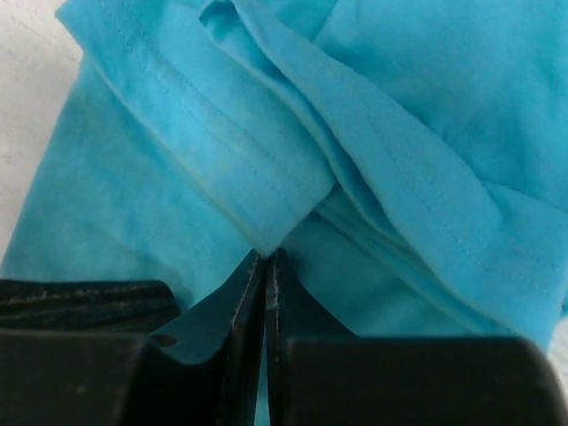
Q1. Checking: how far is the point at (x=262, y=32) from my camera right now (centimeters)?
A1. 11.3

Q2. how much deeper in the frame is the point at (x=22, y=25) than the point at (x=139, y=68)
[centimeters]
A2. 5.4

Q3. distance from camera to the point at (x=123, y=70) (centimeters)?
A3. 13.5

